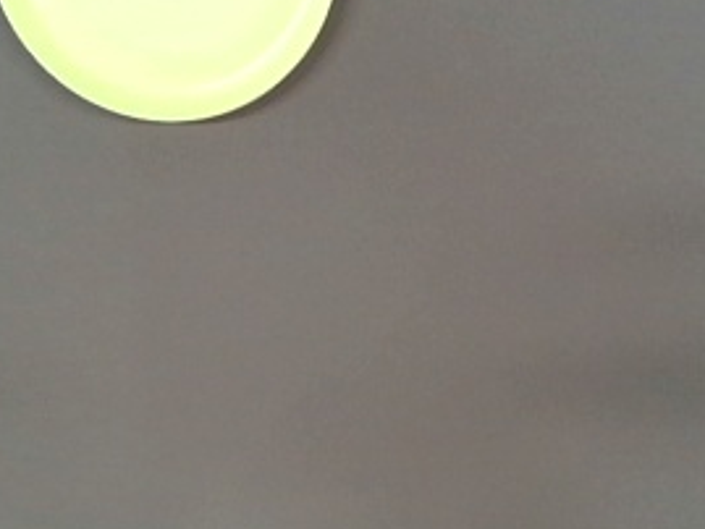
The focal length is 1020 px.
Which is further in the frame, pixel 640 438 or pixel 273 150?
pixel 640 438

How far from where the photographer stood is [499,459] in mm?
636

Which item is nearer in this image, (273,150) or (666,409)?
(273,150)

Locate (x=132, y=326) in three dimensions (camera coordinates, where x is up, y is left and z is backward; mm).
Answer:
(-37, 133, -612)

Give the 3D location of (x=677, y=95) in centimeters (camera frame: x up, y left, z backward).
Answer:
(9.5, -18.2, -57.0)

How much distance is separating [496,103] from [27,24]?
0.260 m

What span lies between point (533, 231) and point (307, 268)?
0.134m

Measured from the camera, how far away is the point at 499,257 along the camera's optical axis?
1.964 ft

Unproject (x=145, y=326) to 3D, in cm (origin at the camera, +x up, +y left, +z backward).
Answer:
(-3.7, 12.5, -61.2)

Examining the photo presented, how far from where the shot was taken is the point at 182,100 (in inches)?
22.21

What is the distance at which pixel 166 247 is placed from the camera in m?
0.598

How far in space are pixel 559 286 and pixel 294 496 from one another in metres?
0.213

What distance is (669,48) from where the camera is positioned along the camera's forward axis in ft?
1.846

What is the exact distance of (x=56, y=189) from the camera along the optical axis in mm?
589

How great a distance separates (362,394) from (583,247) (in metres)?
0.160

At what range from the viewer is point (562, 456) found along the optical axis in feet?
2.085

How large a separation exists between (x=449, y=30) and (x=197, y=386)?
26.0 centimetres

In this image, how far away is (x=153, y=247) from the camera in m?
0.598

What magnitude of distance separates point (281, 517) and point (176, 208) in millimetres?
212

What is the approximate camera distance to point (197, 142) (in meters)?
0.580
